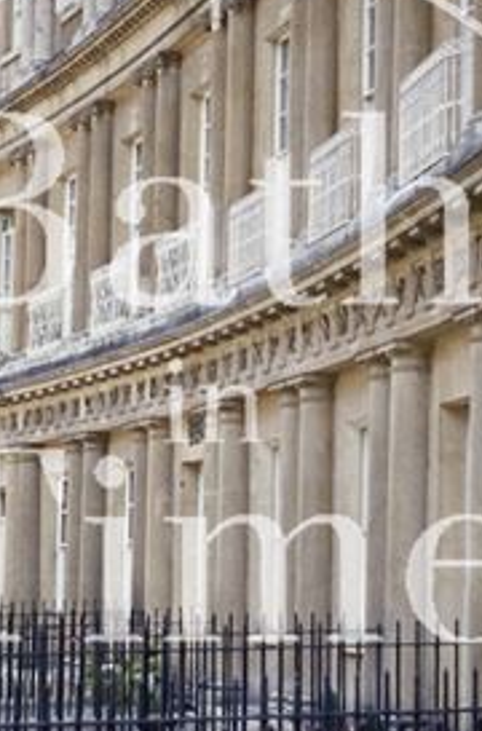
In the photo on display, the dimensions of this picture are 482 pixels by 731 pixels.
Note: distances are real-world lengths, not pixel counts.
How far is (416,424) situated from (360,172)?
325 centimetres

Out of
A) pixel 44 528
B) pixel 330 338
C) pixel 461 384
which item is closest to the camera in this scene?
pixel 461 384

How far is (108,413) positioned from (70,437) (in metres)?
1.63

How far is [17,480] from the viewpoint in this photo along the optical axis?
3037 centimetres

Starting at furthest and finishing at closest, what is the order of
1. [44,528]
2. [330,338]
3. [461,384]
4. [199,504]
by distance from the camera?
[44,528], [199,504], [330,338], [461,384]

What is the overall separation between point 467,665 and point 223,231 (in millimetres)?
9230

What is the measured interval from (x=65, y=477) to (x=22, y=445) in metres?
1.40

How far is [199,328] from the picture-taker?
2292 centimetres

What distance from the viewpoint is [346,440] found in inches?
794

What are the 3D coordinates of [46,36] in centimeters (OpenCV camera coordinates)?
(-323, -547, 3141)

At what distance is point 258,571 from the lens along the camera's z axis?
2222cm

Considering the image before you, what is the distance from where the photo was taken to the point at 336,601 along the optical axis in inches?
781

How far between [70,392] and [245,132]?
656 cm

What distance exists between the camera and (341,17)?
20.9 meters

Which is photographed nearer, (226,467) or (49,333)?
(226,467)

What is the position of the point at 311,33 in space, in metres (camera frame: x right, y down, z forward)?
(0.79, -3.69, 21.08)

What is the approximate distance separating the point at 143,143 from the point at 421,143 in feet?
34.8

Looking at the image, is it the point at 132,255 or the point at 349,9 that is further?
the point at 132,255

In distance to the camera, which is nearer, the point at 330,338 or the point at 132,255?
the point at 330,338

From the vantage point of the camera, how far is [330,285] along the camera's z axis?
1924 centimetres

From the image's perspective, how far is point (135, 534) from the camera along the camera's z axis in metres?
26.1

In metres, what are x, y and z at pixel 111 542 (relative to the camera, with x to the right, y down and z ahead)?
(-1.92, 2.62, 27.74)

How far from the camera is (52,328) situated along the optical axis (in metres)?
30.4
